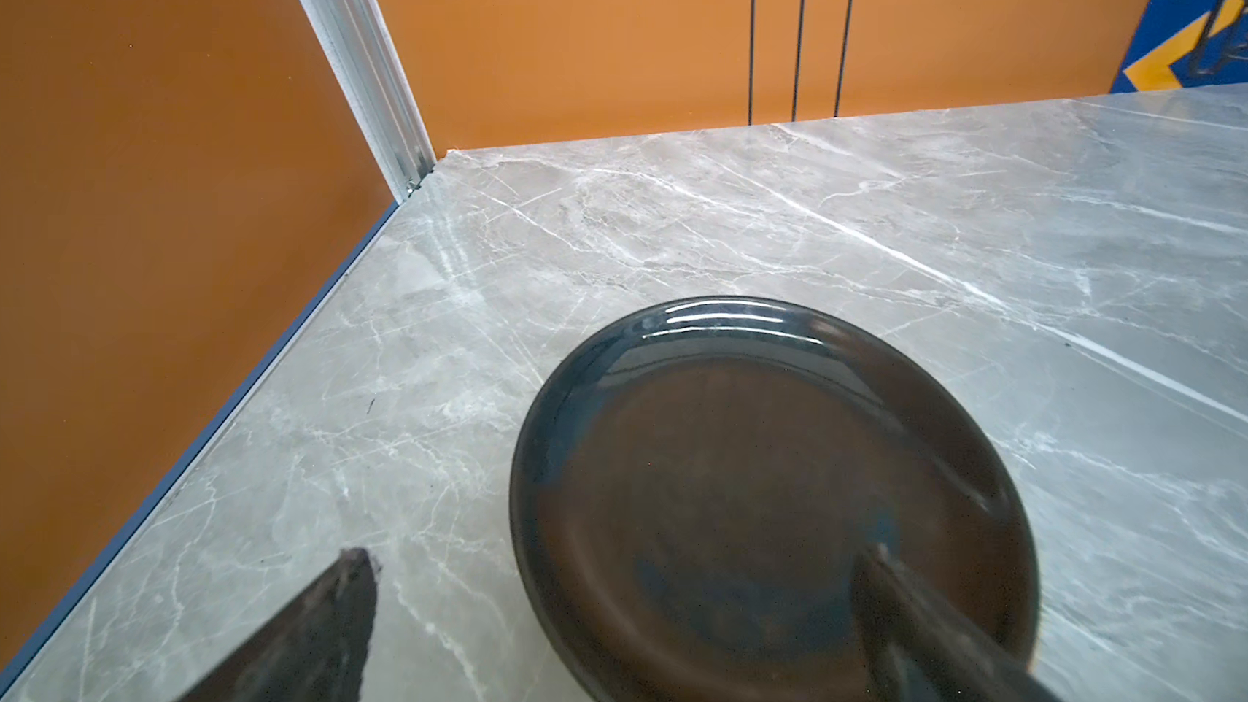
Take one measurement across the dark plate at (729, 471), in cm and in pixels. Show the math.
True size ≈ 14.5 cm
Opposite edges: (510, 518), (1027, 518)
Size in pixels = 1027 − 510 = 517 px
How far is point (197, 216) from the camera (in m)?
0.303
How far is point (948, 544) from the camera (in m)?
0.139
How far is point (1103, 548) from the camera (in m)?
0.160
